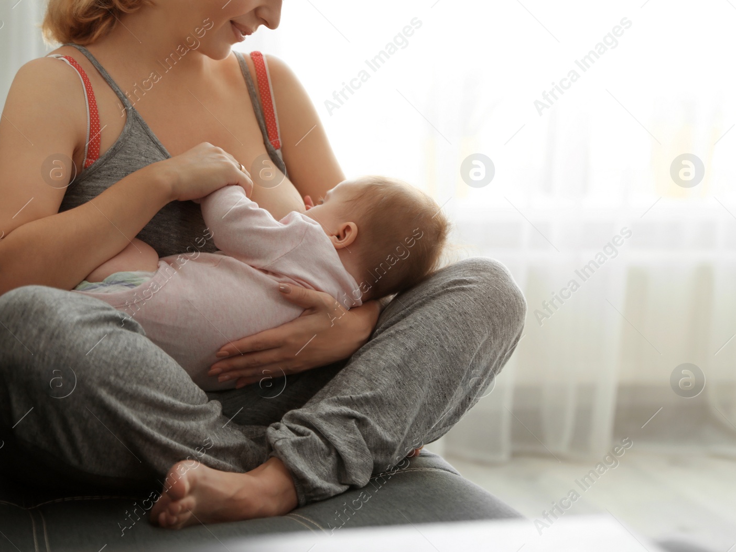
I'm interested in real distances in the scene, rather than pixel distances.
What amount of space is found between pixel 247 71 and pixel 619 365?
1570 mm

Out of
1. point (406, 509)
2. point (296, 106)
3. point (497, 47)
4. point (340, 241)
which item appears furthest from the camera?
point (497, 47)

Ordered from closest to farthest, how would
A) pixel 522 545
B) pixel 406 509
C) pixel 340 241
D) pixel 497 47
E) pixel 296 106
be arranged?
pixel 522 545 < pixel 406 509 < pixel 340 241 < pixel 296 106 < pixel 497 47

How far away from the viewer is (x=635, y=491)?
6.06 feet

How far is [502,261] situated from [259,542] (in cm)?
152

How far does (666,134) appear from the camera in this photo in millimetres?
2032

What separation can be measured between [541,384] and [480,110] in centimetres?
88

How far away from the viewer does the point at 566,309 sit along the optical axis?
205 cm

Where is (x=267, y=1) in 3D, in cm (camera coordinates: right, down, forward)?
(-16, -43, 103)

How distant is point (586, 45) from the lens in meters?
1.95

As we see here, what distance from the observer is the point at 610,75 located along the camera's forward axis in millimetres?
1986

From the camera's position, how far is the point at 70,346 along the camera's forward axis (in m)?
0.64

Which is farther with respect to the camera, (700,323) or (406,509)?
(700,323)

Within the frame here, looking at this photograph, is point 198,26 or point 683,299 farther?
point 683,299

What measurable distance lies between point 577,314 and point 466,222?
18.2 inches

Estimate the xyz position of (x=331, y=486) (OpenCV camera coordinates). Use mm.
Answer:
(-44, 251, 777)

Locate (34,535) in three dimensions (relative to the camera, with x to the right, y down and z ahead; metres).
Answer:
(-0.34, 0.26, 0.66)

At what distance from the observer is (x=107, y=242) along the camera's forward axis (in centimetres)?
86

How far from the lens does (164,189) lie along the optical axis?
2.92 ft

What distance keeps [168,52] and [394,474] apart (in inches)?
29.7

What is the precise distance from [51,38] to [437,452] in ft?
5.06

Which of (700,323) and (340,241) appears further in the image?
(700,323)

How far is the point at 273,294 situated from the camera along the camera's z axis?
0.90 metres
